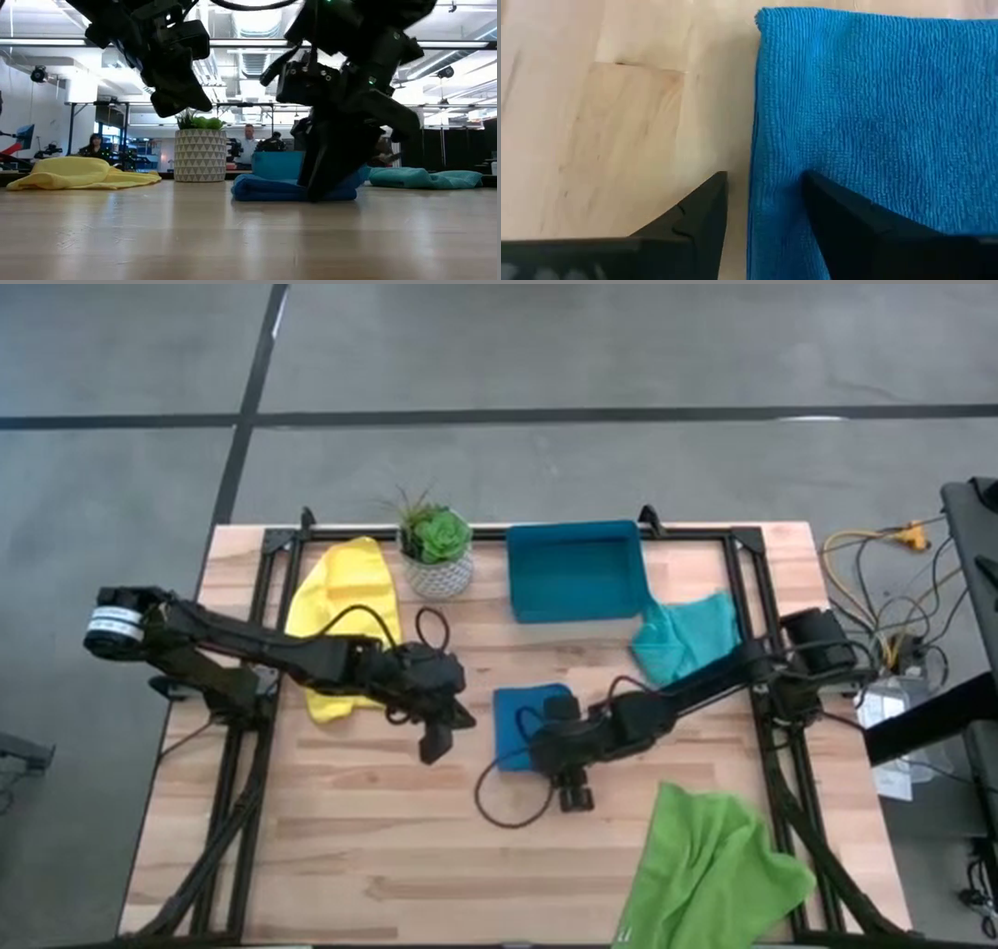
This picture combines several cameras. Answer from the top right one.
Give me the range from the camera to the surface at <669, 163>. Answer in m.

0.094 meters, roughly.

From where this photo was taken, how far away is the folded blue towel located at <874, 116>? Answer in m.

Estimated at 0.099 meters.

Please determine how far apart the folded blue towel located at <874, 116> and the surface at <891, 207> are. Answer in m.

I get 0.035 meters.

From this vantage point, how far off is the surface at <824, 202>? Answer in m.

I'd estimate 0.087 meters.

Quick sanity check: the surface at <540, 124> more than 0.06 meters out from the camera? Answer yes or no.

yes

If I'm looking through this camera, how far away is the surface at <891, 207>? Answer in m.

Around 0.095 meters.

